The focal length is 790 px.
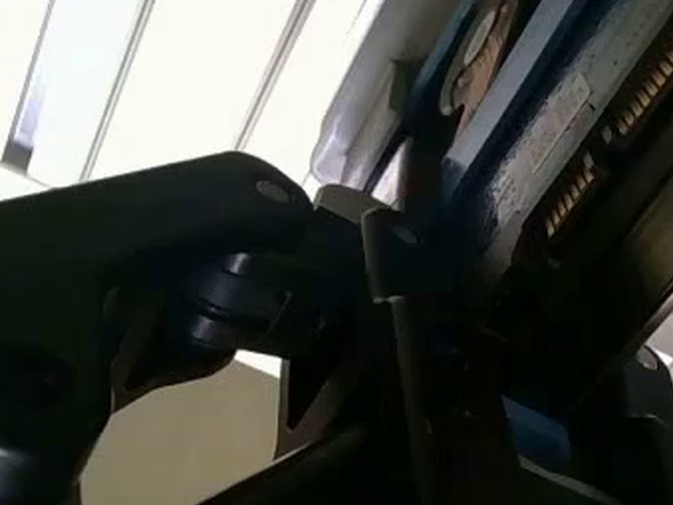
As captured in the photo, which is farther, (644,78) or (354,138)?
(354,138)

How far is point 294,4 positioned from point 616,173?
14.9 cm

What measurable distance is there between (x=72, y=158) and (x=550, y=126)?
0.627 ft

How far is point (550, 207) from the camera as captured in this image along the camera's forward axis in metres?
0.111

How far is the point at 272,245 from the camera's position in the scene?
10.7 centimetres

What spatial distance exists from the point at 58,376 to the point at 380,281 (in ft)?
0.152

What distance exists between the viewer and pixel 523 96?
0.128 metres

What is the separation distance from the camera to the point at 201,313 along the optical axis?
0.104 metres

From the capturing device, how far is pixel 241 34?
237 mm

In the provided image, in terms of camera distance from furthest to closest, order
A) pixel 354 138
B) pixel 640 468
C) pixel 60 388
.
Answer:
pixel 354 138 → pixel 640 468 → pixel 60 388

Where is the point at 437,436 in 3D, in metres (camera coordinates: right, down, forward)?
(0.010, 0.019, 0.080)

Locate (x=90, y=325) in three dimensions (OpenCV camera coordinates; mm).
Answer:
(-24, 7, 81)

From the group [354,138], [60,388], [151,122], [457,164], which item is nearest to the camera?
[60,388]

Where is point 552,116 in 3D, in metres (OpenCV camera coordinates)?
(0.033, -0.021, 0.117)

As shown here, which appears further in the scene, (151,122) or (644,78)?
(151,122)

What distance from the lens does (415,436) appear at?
0.258ft

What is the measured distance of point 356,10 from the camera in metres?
0.228

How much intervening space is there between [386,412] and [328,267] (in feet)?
0.104

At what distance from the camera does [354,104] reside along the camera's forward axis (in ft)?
0.763

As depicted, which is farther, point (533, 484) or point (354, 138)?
point (354, 138)

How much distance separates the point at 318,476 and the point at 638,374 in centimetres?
5.9

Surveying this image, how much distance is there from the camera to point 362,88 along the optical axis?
231mm

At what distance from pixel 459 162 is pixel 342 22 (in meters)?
0.104
